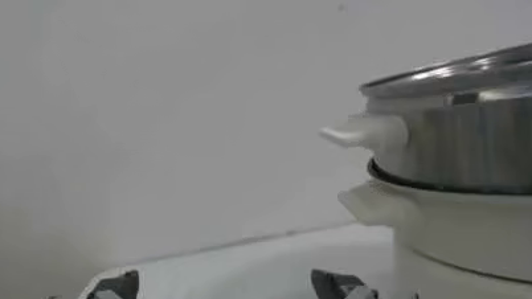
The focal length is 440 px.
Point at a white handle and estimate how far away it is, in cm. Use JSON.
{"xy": [375, 131], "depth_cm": 31.0}
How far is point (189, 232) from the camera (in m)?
0.722
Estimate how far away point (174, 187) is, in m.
0.708
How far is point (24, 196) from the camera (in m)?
0.731
